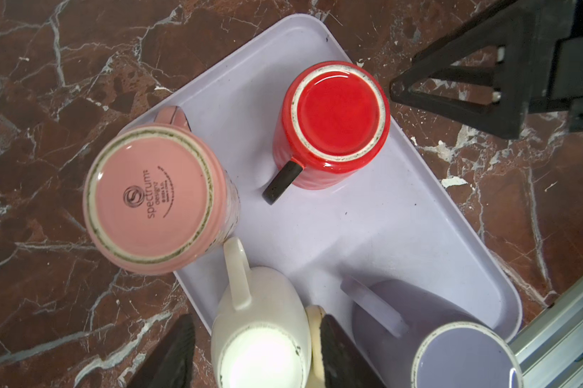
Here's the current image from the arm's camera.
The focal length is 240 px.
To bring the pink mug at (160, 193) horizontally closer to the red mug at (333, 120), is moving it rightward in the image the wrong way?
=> No
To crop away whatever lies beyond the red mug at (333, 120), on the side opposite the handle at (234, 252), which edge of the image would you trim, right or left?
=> Right
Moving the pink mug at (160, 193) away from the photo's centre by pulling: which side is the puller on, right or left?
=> Left
